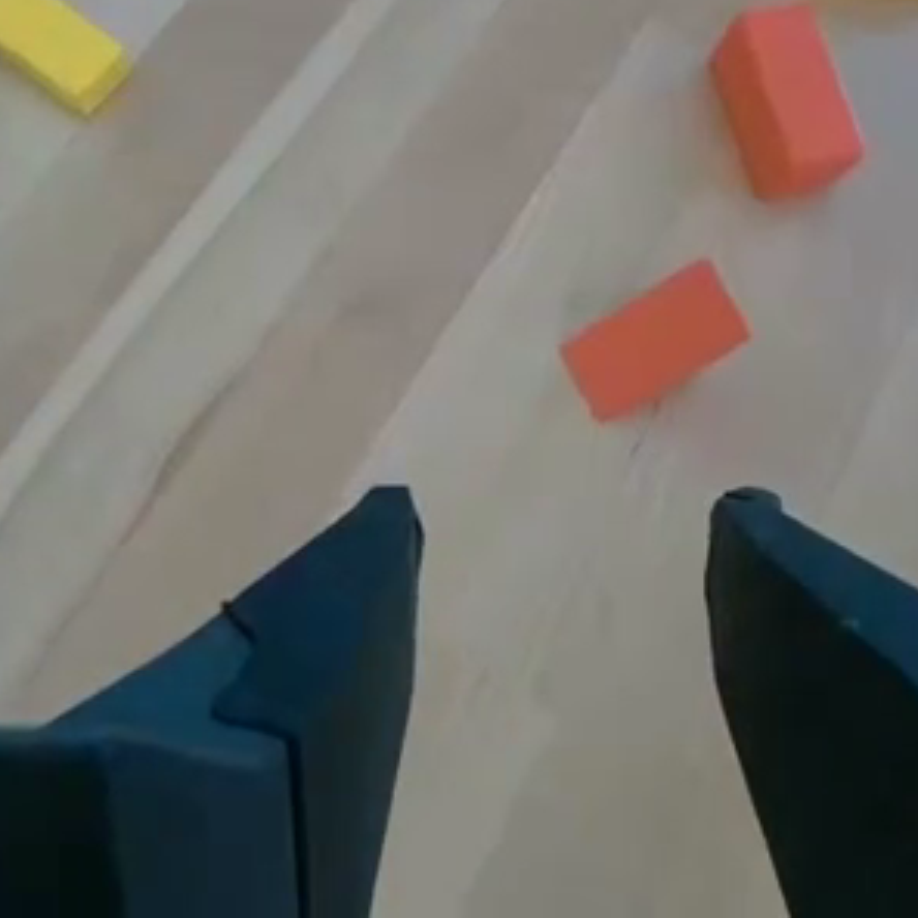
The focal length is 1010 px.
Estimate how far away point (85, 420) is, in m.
0.31
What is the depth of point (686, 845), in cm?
30.1
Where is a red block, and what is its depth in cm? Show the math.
Location: (655, 339)
Opposite edges: (578, 392), (728, 299)
Size in pixels = √((728 − 578)² + (392 − 299)²) = 176 px
True size ≈ 5.8 cm
Depth = focal length × true size / size in pixels = 1010 × 5.8 / 176 = 33.3 cm
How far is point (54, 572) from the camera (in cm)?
29.6
